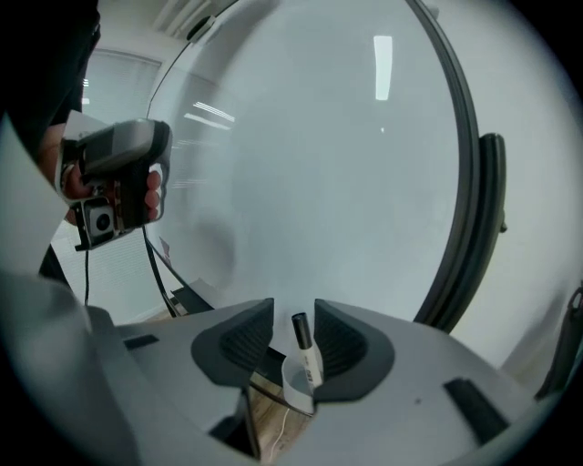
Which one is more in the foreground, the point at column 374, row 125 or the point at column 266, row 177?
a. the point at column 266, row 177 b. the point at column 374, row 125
b
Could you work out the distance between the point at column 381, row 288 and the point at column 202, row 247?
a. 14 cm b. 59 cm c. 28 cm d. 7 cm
c
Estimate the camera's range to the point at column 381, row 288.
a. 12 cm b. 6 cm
a
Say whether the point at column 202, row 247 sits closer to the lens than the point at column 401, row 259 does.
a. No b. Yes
a
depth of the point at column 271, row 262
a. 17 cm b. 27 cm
a
